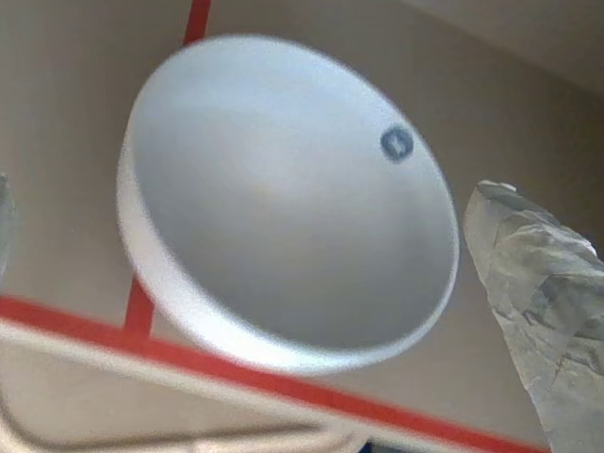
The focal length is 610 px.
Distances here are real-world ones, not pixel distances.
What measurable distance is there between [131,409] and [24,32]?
181mm

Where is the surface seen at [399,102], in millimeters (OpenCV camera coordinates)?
(51, -69, 352)

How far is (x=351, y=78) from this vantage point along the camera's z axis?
9.03 inches

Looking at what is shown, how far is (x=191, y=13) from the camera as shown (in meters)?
0.304

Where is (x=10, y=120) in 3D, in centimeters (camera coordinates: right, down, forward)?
(-11.3, -4.2, 22.1)

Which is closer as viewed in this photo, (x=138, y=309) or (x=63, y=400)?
(x=138, y=309)

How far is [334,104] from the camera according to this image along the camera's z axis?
0.770ft

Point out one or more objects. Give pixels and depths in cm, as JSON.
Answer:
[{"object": "bowl", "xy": [291, 203], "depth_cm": 24.4}]

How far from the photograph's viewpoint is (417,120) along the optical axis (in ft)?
1.156

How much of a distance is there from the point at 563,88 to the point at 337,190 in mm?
274

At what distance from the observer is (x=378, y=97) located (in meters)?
0.230

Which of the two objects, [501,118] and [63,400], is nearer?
[63,400]

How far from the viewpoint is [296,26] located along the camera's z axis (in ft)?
1.124

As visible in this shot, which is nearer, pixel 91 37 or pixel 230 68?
pixel 230 68

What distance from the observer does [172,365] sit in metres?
0.210

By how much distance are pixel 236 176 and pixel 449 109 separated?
0.180 meters

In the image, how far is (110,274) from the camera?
212 mm

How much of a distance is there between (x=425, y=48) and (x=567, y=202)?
122 mm
